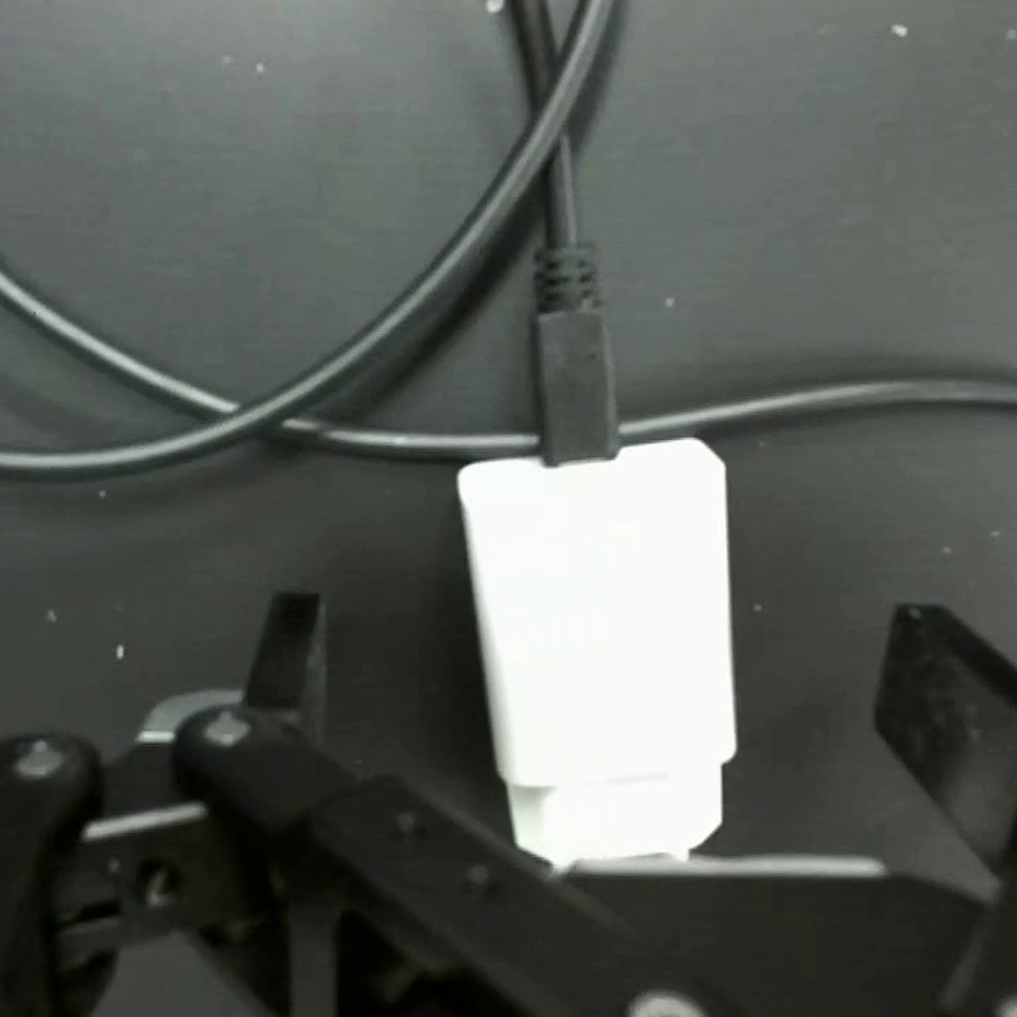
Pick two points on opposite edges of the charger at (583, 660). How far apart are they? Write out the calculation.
Actual span: about 3.9 cm
Edges: (485, 672), (732, 643)
Apparent span = sqrt((732 - 485)^2 + (672 - 643)^2) = 249 px
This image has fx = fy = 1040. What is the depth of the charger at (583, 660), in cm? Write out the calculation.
Distance from the camera = focal length * actual span / apparent span = 1040 * 3.9 / 249 = 16.3 cm
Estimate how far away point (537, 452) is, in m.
0.17
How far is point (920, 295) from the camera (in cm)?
16.5
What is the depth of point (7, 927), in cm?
8.4
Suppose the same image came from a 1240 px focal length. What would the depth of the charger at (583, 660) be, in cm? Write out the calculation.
Distance from the camera = focal length * actual span / apparent span = 1240 * 3.9 / 249 = 19.4 cm
